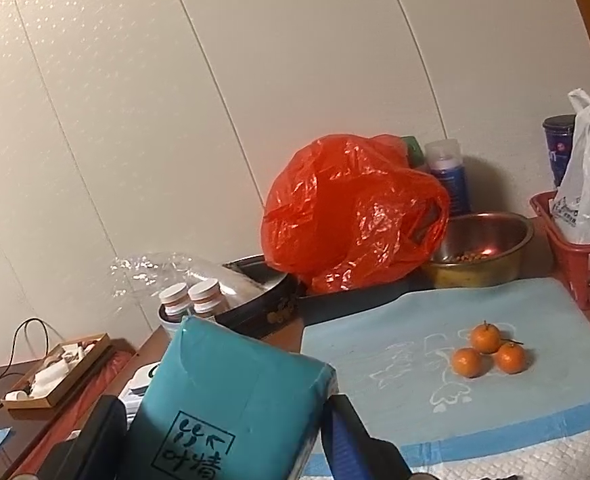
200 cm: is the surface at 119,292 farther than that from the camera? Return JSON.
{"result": false}
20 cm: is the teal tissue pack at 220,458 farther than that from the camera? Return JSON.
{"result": false}
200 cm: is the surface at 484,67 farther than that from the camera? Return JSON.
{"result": false}
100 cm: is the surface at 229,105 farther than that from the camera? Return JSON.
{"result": false}
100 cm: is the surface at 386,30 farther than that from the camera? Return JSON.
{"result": false}
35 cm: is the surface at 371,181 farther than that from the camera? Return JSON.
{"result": true}
